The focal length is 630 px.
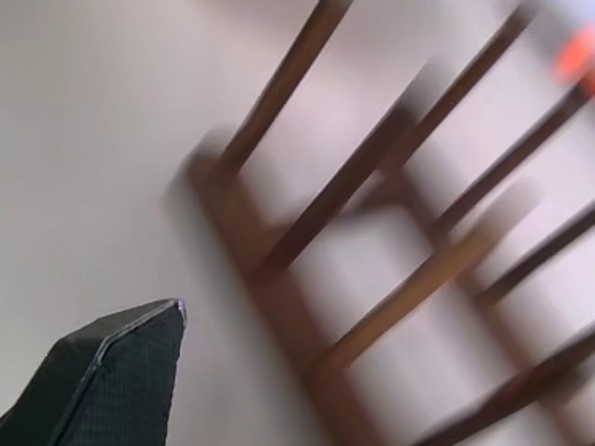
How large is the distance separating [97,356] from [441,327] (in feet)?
0.659

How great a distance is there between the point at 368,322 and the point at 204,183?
8.9 cm

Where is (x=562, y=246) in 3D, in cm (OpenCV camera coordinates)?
(10.4, 0.9, 23.7)

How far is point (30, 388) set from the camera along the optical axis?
69 mm

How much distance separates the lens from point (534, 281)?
30.3 centimetres

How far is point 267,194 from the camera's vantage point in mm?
248

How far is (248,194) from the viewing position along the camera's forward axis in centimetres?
24.4

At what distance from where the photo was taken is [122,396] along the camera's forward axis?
0.077m

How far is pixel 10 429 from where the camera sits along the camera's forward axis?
2.53 inches

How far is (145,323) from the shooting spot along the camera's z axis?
0.088 metres

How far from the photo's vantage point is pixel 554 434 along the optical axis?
242mm

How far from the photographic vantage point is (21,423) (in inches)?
2.55

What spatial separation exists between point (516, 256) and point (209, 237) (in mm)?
164

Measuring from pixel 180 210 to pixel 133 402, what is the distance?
15.0cm

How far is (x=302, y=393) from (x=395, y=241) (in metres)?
0.099

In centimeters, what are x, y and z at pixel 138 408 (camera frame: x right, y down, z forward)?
(-2.1, 2.4, 8.1)

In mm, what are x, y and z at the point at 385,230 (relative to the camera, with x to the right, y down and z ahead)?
(39, 4, 270)

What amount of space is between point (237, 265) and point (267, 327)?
2.2 centimetres
